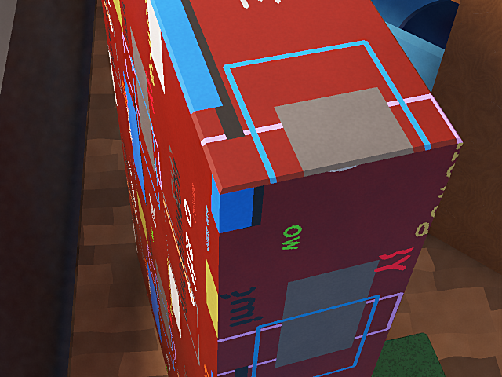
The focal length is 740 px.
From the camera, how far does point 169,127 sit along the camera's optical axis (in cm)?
19.2

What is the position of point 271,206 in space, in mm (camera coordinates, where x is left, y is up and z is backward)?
(-4, -4, -150)

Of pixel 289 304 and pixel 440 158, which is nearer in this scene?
pixel 440 158

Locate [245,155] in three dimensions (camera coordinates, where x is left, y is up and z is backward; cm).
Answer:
(0.1, 0.7, -14.8)

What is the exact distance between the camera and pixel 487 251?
477 millimetres

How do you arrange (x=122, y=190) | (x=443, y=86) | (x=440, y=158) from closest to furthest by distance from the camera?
(x=440, y=158)
(x=443, y=86)
(x=122, y=190)

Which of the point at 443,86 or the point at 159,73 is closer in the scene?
the point at 159,73

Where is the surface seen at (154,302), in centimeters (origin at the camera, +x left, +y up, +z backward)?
(5.3, -6.3, -40.8)

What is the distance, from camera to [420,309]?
1.532 ft

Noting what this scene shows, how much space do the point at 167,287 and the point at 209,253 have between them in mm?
139

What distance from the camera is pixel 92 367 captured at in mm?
433

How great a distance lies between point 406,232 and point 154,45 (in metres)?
0.078

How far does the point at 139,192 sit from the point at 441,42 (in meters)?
0.342

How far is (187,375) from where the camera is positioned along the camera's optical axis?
30.2 centimetres

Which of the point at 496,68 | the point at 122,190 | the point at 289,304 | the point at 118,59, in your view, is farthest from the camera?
the point at 122,190

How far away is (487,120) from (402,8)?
0.257m

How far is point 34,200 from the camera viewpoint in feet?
1.330

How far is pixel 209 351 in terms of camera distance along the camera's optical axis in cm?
21.0

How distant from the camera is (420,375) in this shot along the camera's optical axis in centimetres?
40.8

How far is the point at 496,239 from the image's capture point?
0.465 meters

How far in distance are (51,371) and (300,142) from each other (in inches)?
13.01

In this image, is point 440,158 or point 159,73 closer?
point 440,158

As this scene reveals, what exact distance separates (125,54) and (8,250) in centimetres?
12.6
